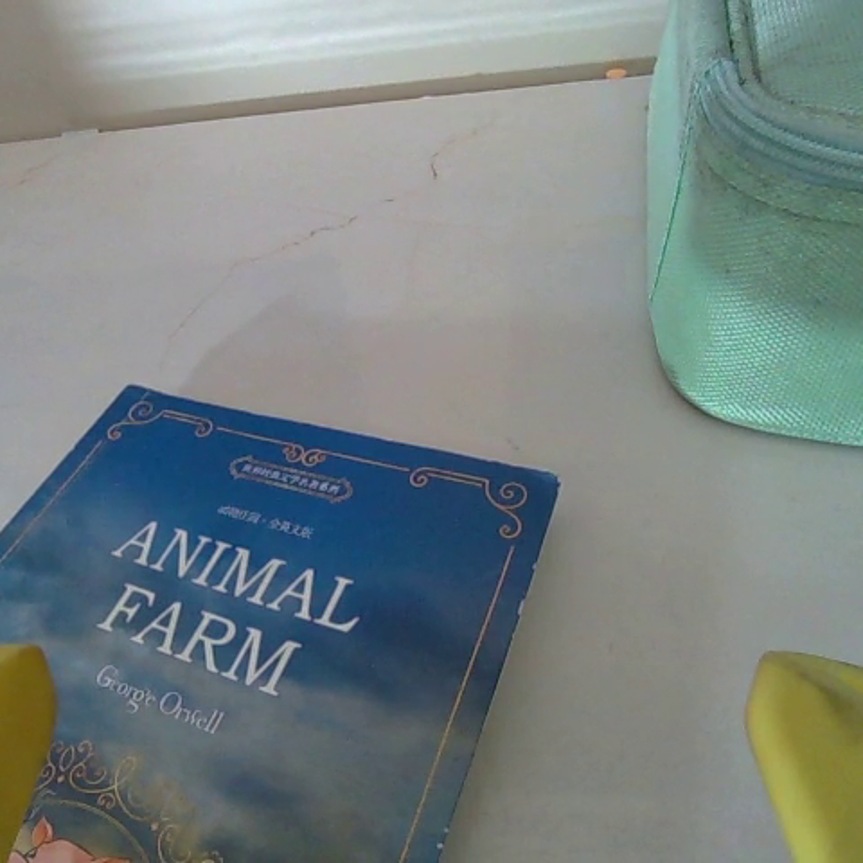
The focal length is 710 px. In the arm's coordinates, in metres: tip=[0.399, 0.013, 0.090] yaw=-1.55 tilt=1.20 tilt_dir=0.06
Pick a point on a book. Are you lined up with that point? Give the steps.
Book: at (272, 666)
Where the gripper would land if lowered straight down: (433, 801)
Error right in the image ≈ -0.036 m
Error up in the image ≈ 0.031 m
Image right, in the arm's axes = (cos(yaw), sin(yaw)) = (cos(-1.55), sin(-1.55)) = (0.021, -1.000)
Image up, in the arm's axes = (-sin(yaw), cos(yaw)) = (1.000, 0.021)
Move = error right × image right + error up × image up = -0.036 × (0.021, -1.000) + 0.031 × (1.000, 0.021) = (0.030, 0.037) m
New position = tip + move = (0.399, 0.013) + (0.030, 0.037) = (0.429, 0.050) m
Length of the move = √(0.030² + 0.037²) = 0.048 m
Lined up (within 0.02 m)? 0.048 ≥ 0.02, so no
